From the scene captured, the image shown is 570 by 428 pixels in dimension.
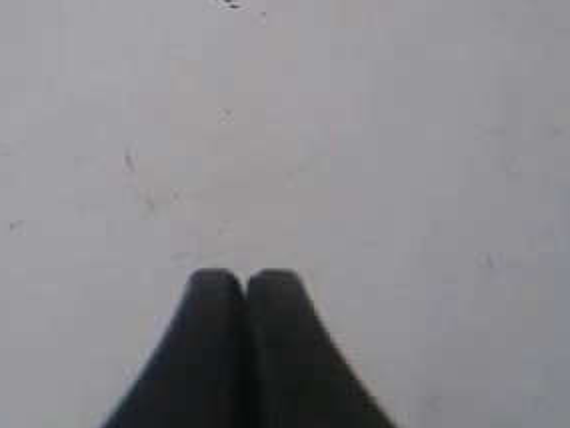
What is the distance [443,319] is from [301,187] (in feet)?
0.184

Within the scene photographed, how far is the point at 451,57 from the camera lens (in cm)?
32.2

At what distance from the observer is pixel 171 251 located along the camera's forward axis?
0.271 m

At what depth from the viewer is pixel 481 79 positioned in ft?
1.040

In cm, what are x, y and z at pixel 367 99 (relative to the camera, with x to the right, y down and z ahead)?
(2.6, -3.6, 31.0)

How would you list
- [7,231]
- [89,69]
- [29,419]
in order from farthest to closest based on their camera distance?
[89,69] > [7,231] > [29,419]

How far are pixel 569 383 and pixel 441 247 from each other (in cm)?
4.7

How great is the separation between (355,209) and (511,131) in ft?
0.191

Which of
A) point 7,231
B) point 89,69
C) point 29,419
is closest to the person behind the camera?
point 29,419

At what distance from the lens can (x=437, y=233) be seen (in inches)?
10.95

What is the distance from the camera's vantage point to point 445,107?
30.8 cm

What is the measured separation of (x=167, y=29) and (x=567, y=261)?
0.147 m

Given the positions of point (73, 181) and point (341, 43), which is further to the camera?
point (341, 43)

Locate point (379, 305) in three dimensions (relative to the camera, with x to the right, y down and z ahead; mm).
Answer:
(24, 23, 262)

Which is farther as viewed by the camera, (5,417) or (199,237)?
(199,237)

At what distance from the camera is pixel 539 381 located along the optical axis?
0.825 ft

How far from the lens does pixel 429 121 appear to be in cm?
30.5

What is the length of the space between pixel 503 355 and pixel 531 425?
1.7cm

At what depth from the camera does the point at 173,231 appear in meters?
0.276

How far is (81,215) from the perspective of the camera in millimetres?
278

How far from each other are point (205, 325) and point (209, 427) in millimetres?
18

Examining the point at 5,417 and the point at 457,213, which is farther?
the point at 457,213

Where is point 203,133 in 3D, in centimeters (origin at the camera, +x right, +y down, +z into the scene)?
(-2.5, -2.4, 29.9)
